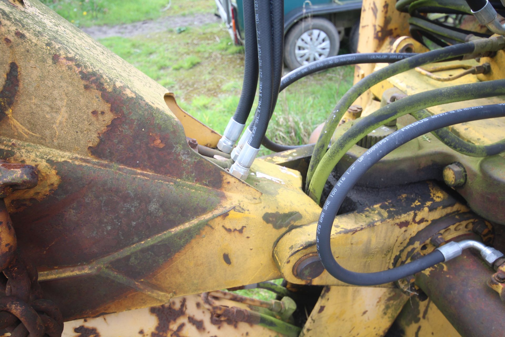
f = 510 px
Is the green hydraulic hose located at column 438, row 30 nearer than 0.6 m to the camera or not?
no

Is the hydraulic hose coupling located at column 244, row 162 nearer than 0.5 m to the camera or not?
no

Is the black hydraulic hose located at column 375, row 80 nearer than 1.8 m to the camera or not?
yes

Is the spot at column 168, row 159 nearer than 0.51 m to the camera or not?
no

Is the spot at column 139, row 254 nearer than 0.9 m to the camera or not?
yes

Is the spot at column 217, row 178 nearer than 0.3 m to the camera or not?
no

